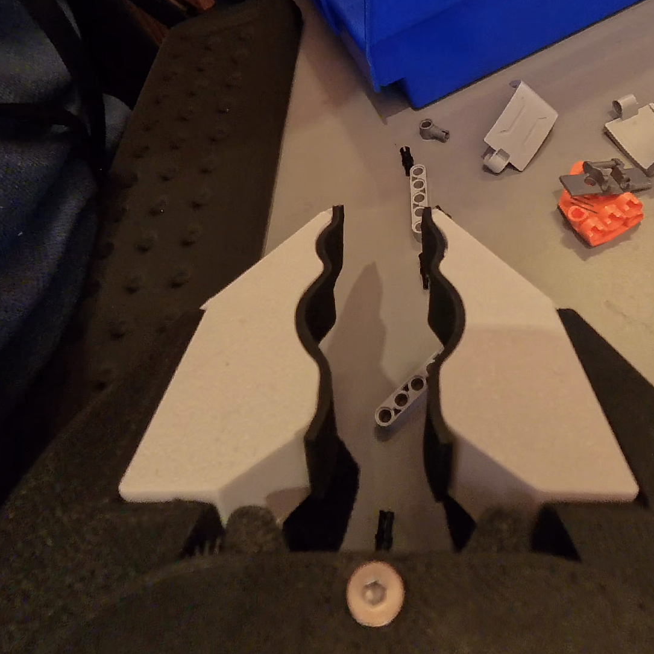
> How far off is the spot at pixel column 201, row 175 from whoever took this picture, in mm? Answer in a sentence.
The camera sees the spot at pixel column 201, row 175 at a depth of 244 mm.
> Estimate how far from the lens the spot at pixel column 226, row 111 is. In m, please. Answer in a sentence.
The spot at pixel column 226, row 111 has a depth from the camera of 0.266 m.
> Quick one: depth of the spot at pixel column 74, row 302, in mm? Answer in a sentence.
The camera is separated from the spot at pixel column 74, row 302 by 234 mm.
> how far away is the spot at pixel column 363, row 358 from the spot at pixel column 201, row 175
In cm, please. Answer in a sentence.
Taking depth into account, the spot at pixel column 201, row 175 and the spot at pixel column 363, row 358 are 12.7 cm apart.
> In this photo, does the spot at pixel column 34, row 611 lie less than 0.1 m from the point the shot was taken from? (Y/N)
Y
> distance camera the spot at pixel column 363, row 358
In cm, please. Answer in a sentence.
Relative to the camera, the spot at pixel column 363, row 358 sits at a depth of 19.9 cm.
